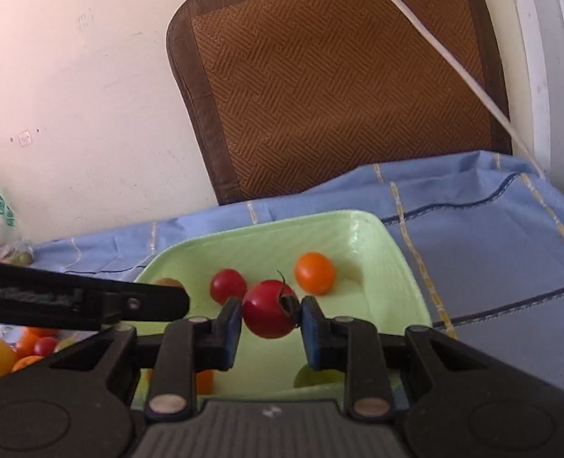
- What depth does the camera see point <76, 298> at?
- about 95 mm
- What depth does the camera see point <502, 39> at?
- about 317 mm
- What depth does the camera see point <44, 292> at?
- about 85 mm
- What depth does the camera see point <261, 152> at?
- about 401 mm
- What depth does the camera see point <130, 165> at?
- about 452 mm
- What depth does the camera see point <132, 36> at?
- about 372 mm
